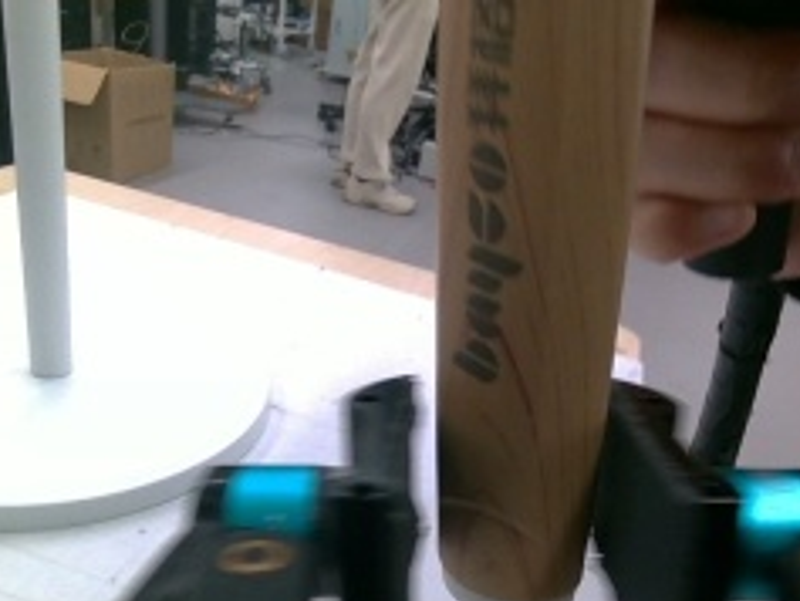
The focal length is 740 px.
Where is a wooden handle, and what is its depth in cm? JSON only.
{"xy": [541, 59], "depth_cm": 7.3}
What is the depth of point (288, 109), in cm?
390.0
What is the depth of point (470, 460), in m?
0.086
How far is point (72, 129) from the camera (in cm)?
242.5
